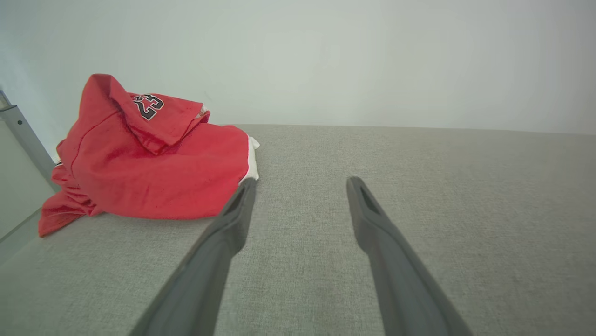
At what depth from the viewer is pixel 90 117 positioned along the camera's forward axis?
0.224 metres

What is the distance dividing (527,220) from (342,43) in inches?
19.41

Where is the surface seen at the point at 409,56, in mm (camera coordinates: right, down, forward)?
(267, -291, 531)

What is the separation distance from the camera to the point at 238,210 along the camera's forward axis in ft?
0.287

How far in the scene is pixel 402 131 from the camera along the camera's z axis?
0.425 meters

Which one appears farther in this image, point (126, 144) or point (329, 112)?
point (329, 112)

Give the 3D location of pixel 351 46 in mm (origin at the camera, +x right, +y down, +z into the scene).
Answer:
(128, -313, 532)

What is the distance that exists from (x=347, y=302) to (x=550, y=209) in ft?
0.844

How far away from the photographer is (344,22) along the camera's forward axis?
50.8cm

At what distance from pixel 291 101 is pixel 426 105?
1.169ft

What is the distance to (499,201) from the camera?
24.9 cm

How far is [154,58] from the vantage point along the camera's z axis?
0.583 metres

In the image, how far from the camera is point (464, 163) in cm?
31.5

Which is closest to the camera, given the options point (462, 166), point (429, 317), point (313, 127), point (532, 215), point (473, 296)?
point (429, 317)

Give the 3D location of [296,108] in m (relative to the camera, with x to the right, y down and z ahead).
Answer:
(-0.004, -0.192, 0.621)

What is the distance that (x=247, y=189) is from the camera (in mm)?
99

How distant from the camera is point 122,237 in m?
0.236

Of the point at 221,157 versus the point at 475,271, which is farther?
the point at 221,157

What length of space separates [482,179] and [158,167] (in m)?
0.386

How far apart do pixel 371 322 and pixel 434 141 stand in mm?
325

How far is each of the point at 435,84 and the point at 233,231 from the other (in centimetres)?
65.3

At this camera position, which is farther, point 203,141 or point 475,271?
point 203,141

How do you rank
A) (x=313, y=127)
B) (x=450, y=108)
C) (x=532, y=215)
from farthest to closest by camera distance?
(x=450, y=108), (x=313, y=127), (x=532, y=215)
